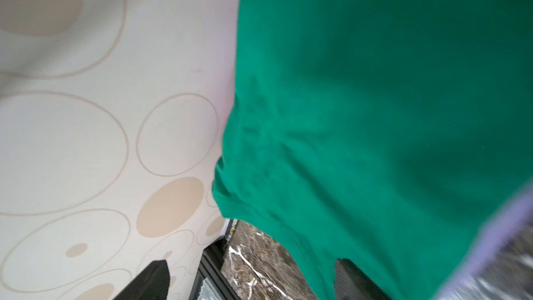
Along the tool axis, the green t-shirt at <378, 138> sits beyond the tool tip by 0.043 meters.
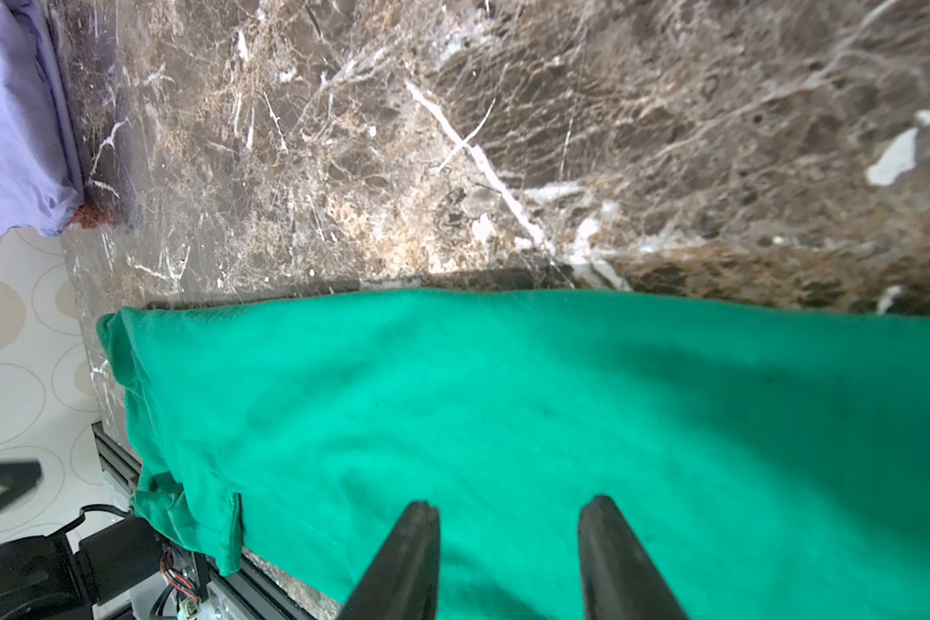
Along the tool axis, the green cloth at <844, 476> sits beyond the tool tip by 0.009 meters.
